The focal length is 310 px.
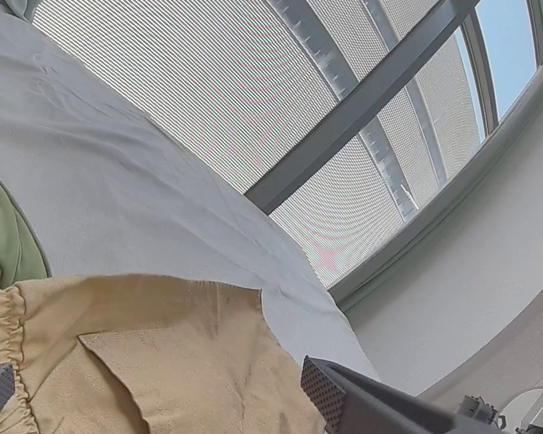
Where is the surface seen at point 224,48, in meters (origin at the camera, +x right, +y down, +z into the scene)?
(-0.145, -0.651, 1.104)

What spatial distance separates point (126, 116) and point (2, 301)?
79.1cm

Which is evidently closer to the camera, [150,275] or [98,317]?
[98,317]

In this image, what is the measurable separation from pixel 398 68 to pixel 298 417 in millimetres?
1589

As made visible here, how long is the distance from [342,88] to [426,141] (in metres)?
0.675

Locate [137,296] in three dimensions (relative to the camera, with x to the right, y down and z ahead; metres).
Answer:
(-0.096, 0.060, 0.209)

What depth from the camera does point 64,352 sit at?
5.33 inches

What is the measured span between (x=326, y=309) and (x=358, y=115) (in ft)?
2.958

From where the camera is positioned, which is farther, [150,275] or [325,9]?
[325,9]

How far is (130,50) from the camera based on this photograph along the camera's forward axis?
3.040ft

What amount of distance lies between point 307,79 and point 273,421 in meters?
1.386

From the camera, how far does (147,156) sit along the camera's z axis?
63.2cm

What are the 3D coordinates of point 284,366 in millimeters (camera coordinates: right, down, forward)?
(29, 216, 440)

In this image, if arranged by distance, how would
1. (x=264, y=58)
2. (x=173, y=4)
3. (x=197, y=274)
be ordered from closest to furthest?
1. (x=197, y=274)
2. (x=173, y=4)
3. (x=264, y=58)

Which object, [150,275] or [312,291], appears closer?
[150,275]

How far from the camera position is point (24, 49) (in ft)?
1.490

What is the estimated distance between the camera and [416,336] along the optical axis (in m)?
1.918

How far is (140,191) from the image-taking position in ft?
1.531

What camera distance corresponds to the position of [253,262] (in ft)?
2.413

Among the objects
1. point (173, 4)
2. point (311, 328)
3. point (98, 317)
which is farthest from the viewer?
point (173, 4)

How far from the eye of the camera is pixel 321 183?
5.371 ft

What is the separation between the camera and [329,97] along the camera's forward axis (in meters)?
1.510

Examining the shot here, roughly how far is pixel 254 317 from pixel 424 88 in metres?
1.664
